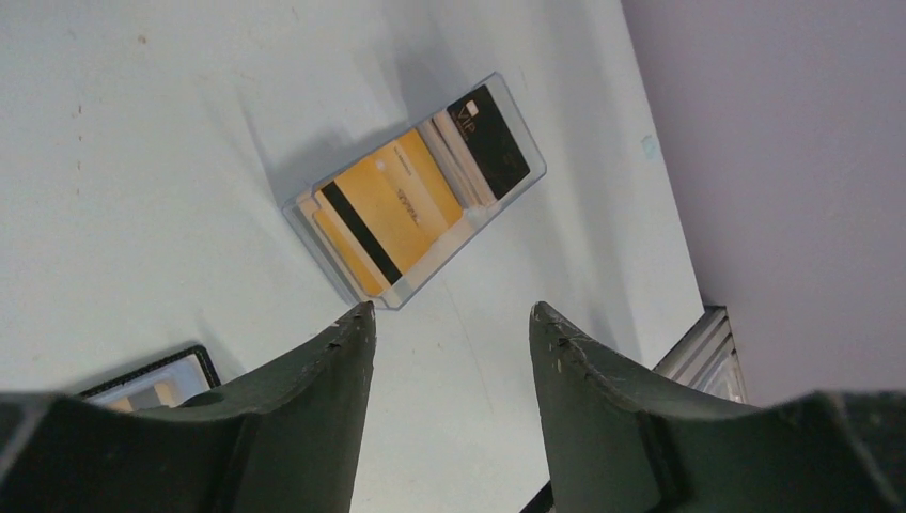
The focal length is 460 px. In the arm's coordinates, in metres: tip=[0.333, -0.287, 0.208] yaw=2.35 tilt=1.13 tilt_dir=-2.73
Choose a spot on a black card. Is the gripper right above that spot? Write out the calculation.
Black card: pixel (477, 114)
Going straight down, the gripper lands at: (271, 319)
Error right in the picture ≈ 0.138 m
Error up in the picture ≈ 0.163 m
Picture right, in the arm's axes = (cos(yaw), sin(yaw)) = (cos(2.35), sin(2.35)) = (-0.703, 0.711)
Picture up, in the arm's axes = (-sin(yaw), cos(yaw)) = (-0.711, -0.703)
Move = error right × picture right + error up × picture up = 0.138 × (-0.703, 0.711) + 0.163 × (-0.711, -0.703) = (-0.213, -0.016) m
Target = tip + move = (0.333, -0.287) + (-0.213, -0.016) = (0.120, -0.303) m
Length of the move = √((-0.213)² + (-0.016)²) = 0.214 m
Lined up (within 0.02 m)? 0.214 ≥ 0.02, so no
